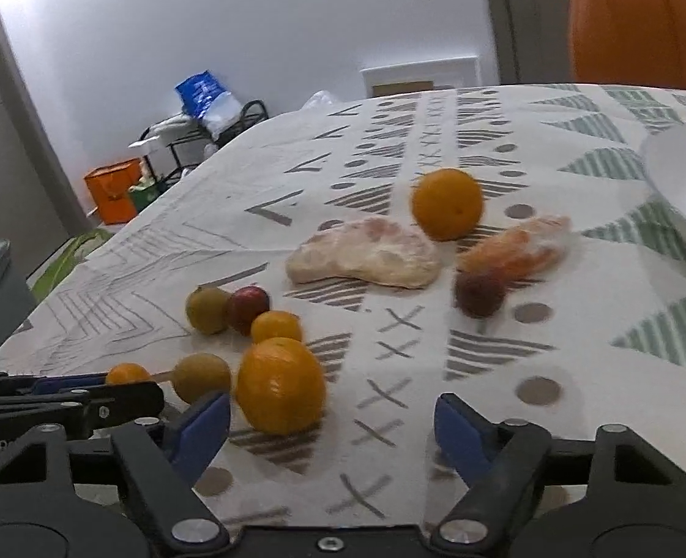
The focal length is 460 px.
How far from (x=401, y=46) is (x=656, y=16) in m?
1.19

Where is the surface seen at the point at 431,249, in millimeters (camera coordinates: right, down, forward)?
(48, -16, 244)

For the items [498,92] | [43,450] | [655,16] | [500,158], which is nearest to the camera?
[43,450]

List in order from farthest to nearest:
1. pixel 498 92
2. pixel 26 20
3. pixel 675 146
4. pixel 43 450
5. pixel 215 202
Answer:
pixel 26 20 > pixel 498 92 > pixel 215 202 > pixel 675 146 > pixel 43 450

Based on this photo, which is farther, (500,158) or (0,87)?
(0,87)

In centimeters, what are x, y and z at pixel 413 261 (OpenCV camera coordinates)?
(3.8, -1.0, 24.2)

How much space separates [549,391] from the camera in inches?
6.57

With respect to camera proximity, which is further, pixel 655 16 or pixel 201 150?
pixel 201 150

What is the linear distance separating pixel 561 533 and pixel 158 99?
7.972 ft

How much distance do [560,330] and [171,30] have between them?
7.247ft

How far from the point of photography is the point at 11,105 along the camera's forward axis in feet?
6.61

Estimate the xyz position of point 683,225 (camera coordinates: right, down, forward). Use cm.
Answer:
(16.7, -2.7, 17.7)

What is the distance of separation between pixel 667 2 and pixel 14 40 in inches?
116.59

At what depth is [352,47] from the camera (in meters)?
1.68

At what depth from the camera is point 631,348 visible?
170 mm

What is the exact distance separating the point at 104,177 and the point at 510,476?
270.5 cm

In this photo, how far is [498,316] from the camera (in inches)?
8.23

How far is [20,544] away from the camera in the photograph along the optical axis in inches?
1.67

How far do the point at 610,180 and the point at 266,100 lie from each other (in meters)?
1.89

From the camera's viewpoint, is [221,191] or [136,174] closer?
[221,191]

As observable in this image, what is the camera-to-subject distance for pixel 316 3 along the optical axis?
1.60 metres

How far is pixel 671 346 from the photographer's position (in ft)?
0.53

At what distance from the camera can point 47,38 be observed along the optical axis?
196.7 centimetres
